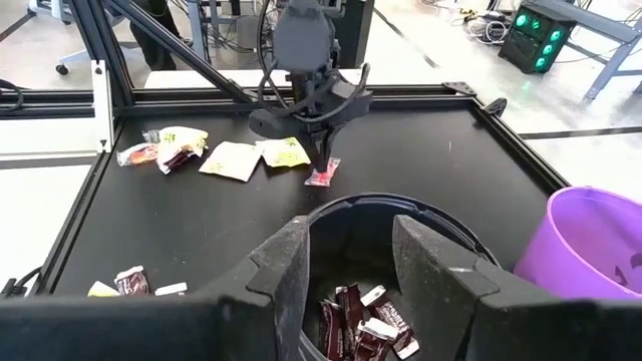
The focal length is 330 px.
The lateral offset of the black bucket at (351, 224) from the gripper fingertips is 21 mm right.
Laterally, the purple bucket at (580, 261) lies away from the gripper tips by 232 mm right.
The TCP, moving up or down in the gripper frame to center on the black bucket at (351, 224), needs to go 100 mm down.
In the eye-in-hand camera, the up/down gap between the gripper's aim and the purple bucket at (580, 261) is 122 mm down.
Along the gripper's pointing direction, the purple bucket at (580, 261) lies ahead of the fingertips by 160 mm.
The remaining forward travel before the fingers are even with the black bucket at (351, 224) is 192 mm.
